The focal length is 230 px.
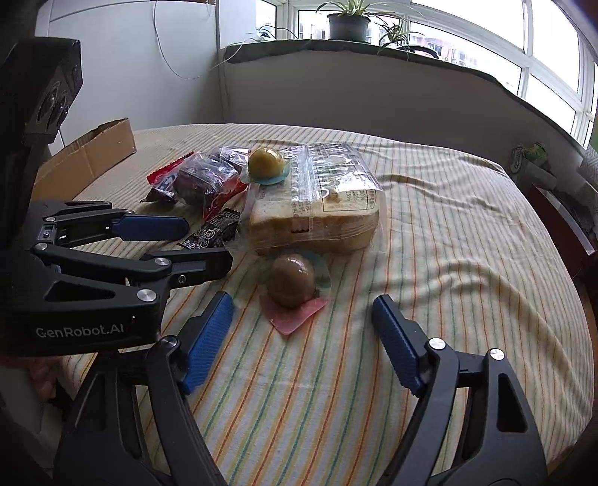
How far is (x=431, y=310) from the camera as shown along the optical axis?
0.366ft

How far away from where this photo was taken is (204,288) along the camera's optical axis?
124mm

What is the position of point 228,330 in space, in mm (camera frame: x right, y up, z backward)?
(-36, -47, -106)

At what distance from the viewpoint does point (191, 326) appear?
0.264 ft

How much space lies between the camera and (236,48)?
0.571 metres

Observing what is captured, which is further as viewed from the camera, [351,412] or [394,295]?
[394,295]

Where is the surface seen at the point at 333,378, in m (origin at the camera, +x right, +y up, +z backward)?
(0.015, -0.064, -0.089)

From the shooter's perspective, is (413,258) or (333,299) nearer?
(333,299)

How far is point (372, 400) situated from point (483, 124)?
2.691ft

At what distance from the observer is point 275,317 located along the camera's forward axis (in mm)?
112

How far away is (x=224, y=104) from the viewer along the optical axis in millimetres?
741

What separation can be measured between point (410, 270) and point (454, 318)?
0.139 ft

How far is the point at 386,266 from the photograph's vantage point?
0.445 feet

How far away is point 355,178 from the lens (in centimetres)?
13.5

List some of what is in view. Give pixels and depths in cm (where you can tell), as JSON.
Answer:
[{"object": "pink lid", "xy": [289, 316], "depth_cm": 11.2}, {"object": "cardboard box", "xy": [86, 157]}, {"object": "sachet", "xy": [210, 233], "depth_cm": 14.5}]

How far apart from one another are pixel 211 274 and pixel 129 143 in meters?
0.336

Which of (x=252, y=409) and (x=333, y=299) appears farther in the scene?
(x=333, y=299)

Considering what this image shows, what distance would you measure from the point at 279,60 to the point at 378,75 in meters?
0.317
